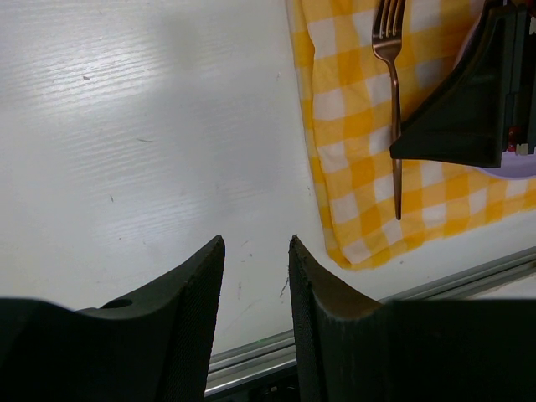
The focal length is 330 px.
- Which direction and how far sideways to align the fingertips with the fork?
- right 10.0 cm
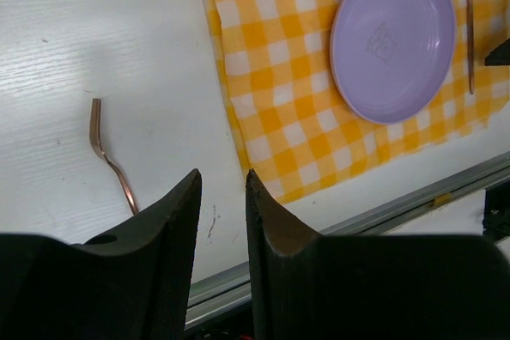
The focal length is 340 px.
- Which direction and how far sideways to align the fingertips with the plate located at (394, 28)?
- right 20.8 cm
